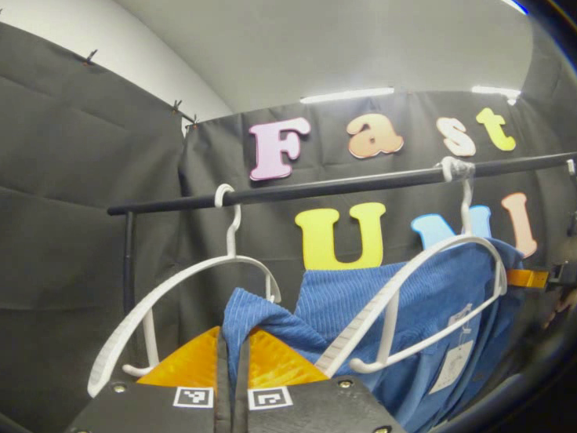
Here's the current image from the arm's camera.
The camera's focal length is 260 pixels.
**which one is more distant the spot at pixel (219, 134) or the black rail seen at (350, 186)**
spot at pixel (219, 134)

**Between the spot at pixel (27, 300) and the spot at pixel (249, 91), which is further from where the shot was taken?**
spot at pixel (249, 91)

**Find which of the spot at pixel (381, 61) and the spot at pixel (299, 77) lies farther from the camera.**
spot at pixel (299, 77)

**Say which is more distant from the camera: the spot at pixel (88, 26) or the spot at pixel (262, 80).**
spot at pixel (262, 80)

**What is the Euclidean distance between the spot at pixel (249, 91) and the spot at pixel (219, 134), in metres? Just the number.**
1.60

